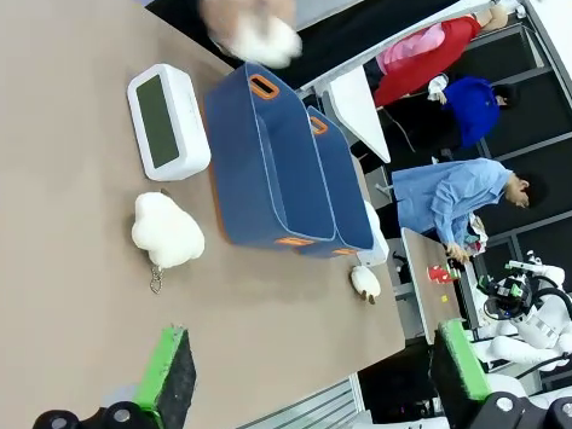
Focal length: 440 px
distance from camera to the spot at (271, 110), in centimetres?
79.0 cm
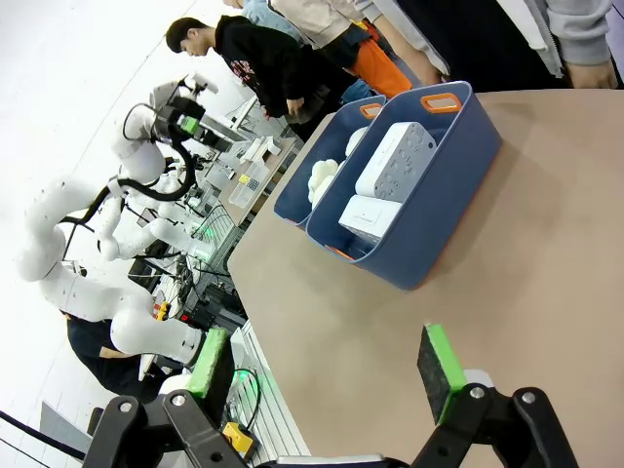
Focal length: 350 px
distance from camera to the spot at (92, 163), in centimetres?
411.8 cm
